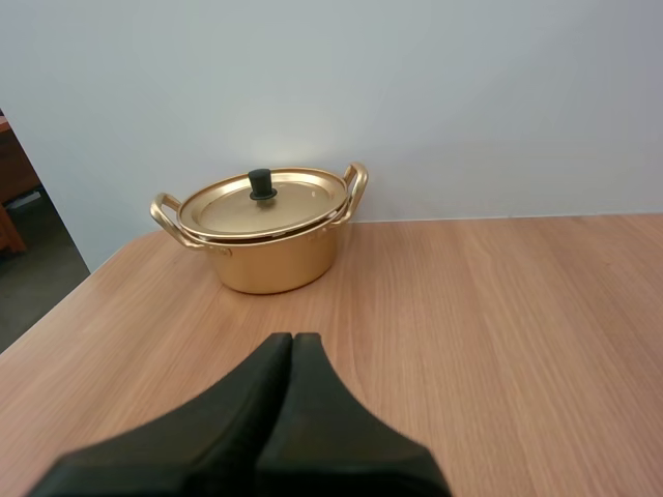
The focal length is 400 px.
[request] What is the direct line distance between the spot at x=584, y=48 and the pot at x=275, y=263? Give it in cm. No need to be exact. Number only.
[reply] 36
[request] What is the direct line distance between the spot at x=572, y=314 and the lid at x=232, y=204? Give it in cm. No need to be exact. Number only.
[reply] 32
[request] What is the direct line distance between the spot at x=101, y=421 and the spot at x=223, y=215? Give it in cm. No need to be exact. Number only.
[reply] 19
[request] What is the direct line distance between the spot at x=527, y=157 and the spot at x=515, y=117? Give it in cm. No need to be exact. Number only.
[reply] 5
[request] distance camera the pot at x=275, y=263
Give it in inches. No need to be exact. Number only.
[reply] 14
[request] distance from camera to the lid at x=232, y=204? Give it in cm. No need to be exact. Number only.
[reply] 40
